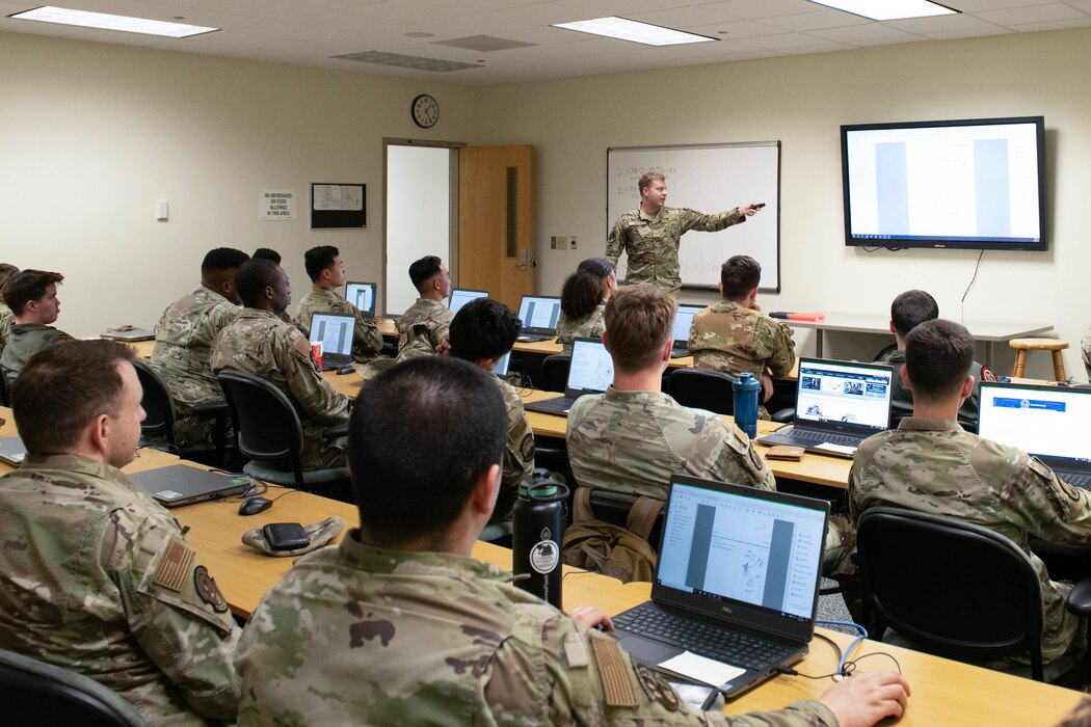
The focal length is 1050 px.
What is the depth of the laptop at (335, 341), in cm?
611.3
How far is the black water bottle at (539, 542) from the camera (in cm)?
190.9
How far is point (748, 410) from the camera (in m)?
3.967
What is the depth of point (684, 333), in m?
6.547
